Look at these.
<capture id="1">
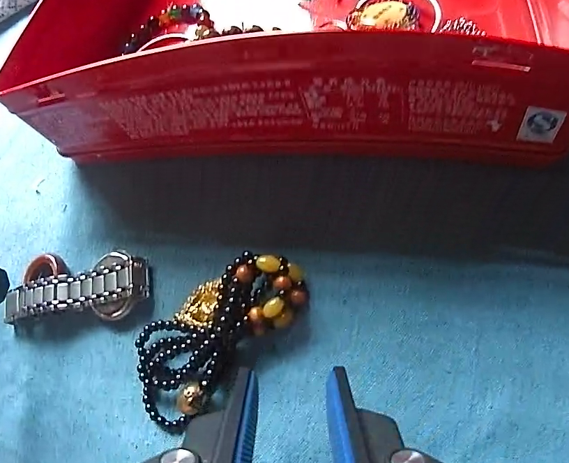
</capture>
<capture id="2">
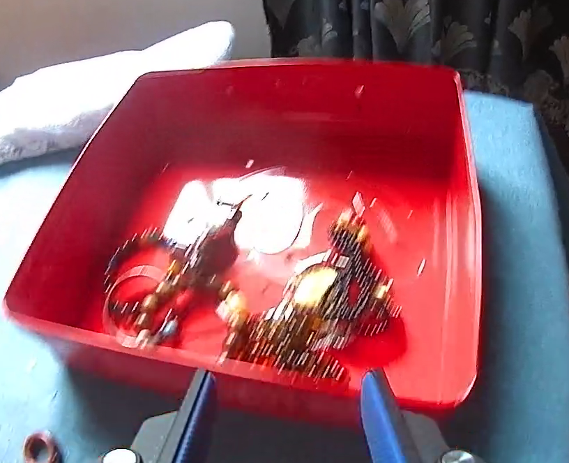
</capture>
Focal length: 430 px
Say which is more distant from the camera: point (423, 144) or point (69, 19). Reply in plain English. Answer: I'd go with point (69, 19).
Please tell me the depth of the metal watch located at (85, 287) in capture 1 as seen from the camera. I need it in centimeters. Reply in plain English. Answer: 17 cm from the camera.
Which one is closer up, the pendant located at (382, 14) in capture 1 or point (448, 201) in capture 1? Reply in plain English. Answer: Point (448, 201) in capture 1, I think.
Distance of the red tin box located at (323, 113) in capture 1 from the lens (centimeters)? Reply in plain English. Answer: It's roughly 15 cm from the lens.
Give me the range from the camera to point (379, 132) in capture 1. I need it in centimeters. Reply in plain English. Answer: About 15 cm from the camera.
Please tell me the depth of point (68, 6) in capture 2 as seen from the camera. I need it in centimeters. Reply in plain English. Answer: Approximately 104 cm.
